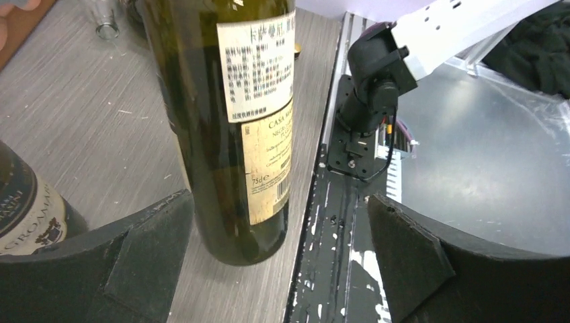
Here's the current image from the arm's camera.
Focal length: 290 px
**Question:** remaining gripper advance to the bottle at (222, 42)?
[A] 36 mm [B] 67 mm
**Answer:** [A] 36 mm

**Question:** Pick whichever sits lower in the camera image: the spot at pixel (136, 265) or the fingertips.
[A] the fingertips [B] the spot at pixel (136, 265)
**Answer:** [B] the spot at pixel (136, 265)

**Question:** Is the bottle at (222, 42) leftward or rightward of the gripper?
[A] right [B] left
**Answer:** [B] left

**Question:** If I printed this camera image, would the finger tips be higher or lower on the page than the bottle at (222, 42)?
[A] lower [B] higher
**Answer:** [A] lower

